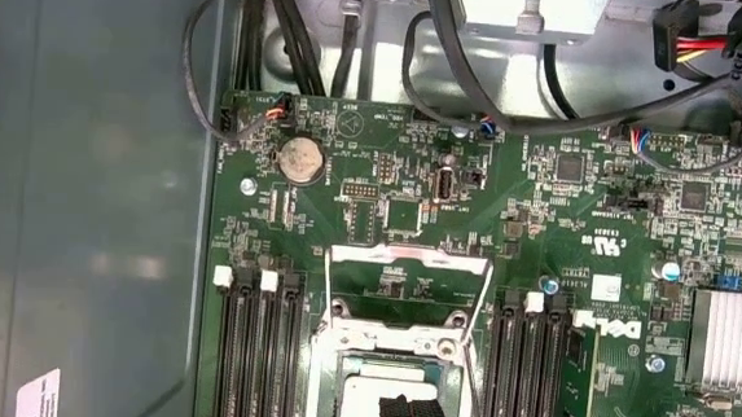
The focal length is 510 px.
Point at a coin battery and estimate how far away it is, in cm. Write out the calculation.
Location: (302, 157)
Opposite edges: (290, 139), (312, 183)
Apparent size = sqrt((312 - 290)^2 + (183 - 139)^2) = 49 px
Physical size ≈ 2.2 cm
Distance from the camera = focal length * physical size / apparent size = 510 * 2.2 / 49 = 22.9 cm
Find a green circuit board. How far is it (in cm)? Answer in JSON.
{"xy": [548, 228], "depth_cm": 23.5}
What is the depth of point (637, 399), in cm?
23.5
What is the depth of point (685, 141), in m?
0.233
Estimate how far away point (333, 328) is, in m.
0.228
